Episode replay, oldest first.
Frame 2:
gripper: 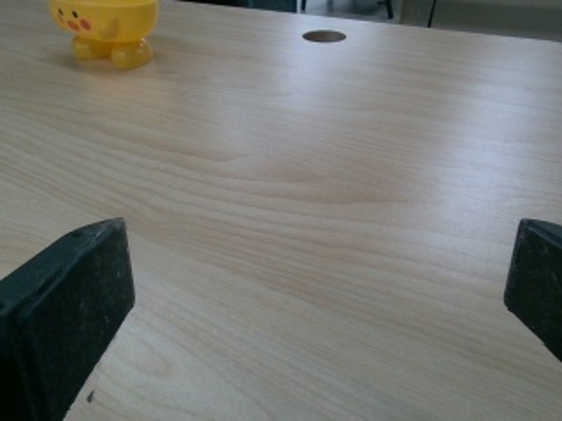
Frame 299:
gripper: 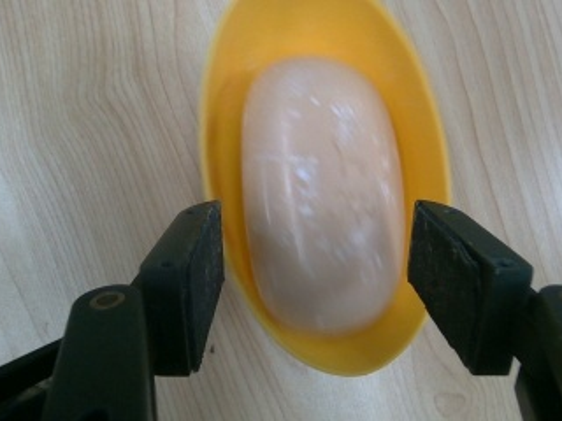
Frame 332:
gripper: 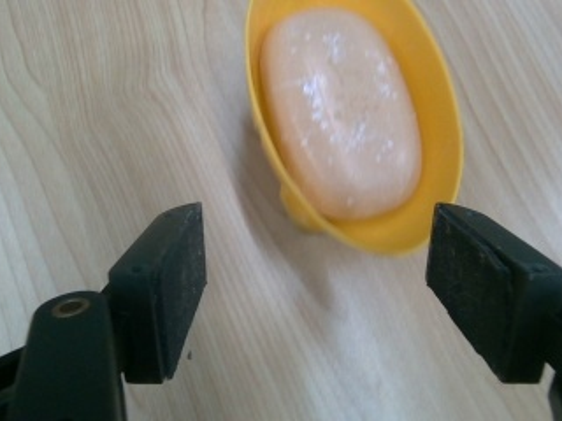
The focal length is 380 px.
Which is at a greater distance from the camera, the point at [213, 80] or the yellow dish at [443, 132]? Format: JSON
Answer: {"answer": "point at [213, 80]"}
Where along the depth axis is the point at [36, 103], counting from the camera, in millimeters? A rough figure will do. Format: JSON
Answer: {"answer_mm": 182}
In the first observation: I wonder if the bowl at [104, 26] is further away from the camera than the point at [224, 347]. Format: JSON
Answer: {"answer": true}
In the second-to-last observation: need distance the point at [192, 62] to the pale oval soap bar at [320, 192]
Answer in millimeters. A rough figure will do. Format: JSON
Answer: {"answer_mm": 95}
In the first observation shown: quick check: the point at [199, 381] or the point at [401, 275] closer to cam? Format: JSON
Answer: {"answer": "point at [199, 381]"}
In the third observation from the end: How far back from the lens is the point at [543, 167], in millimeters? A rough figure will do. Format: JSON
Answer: {"answer_mm": 231}
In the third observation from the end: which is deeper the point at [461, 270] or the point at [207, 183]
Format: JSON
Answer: {"answer": "point at [207, 183]"}
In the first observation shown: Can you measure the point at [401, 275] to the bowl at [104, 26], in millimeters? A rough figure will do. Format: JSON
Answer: {"answer_mm": 336}
